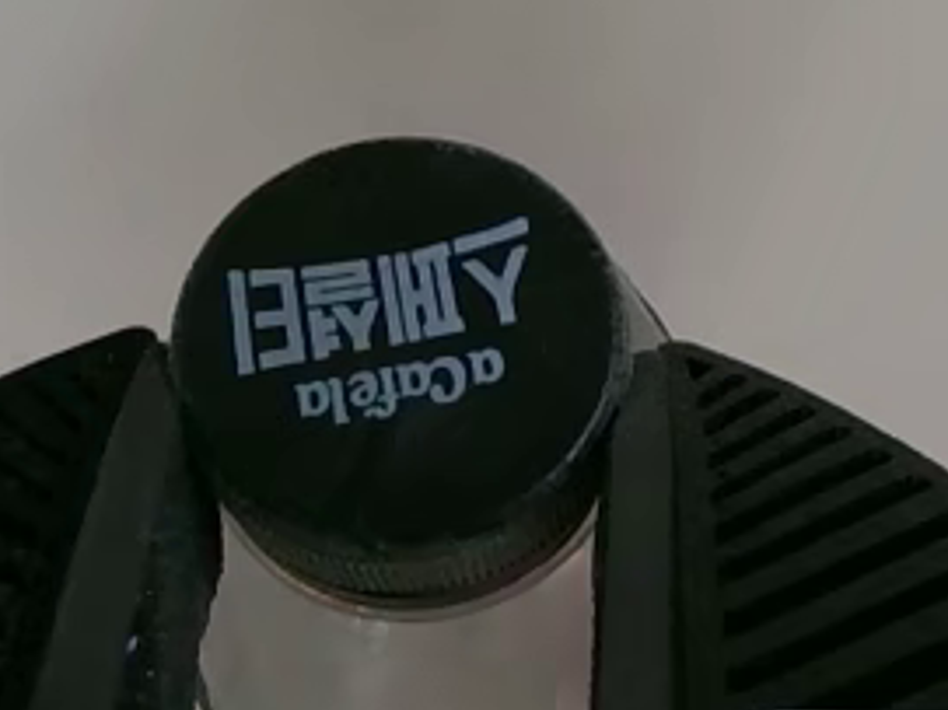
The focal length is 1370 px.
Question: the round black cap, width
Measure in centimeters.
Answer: 3.8 cm.

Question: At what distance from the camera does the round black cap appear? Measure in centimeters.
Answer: 11.6 cm.

